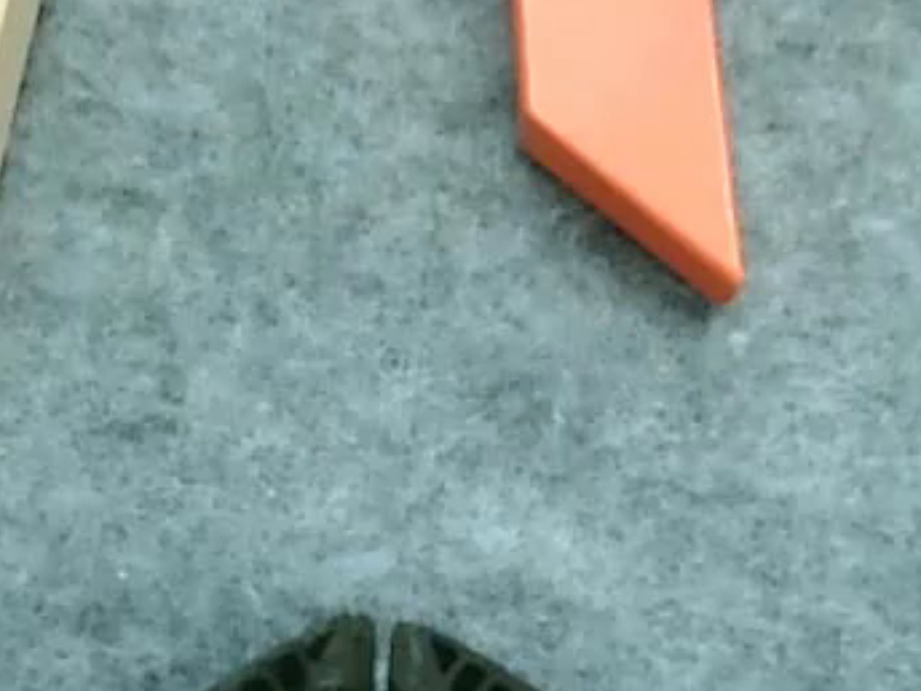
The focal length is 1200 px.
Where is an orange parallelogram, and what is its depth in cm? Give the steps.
Pixel: (625, 41)
Edges: (516, 60), (718, 38)
Size in pixels = sqrt((718 - 516)^2 + (60 - 38)^2) = 203 px
True size: about 2.6 cm
Depth = focal length * true size / size in pixels = 1200 * 2.6 / 203 = 15.4 cm
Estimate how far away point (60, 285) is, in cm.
15.7
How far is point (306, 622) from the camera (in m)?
0.144
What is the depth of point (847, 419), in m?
0.149
